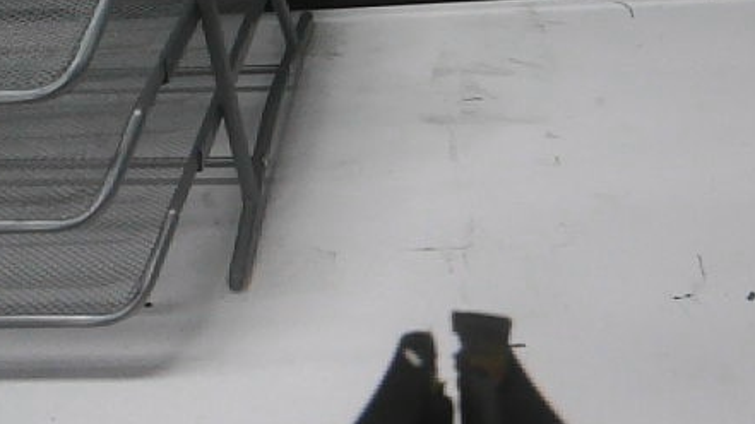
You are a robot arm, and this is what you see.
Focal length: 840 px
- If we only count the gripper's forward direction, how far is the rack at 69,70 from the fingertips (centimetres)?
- 23.9 cm
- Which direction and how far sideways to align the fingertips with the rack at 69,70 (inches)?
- Left 6.1 in
